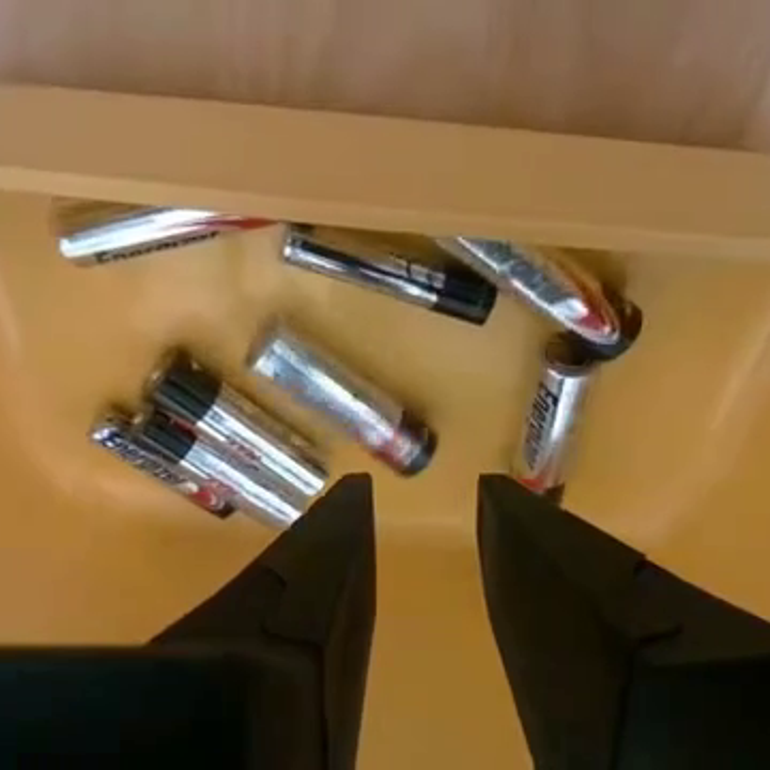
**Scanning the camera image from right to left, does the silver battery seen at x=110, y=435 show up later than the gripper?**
yes

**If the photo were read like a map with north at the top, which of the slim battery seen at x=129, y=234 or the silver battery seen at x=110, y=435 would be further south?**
the silver battery

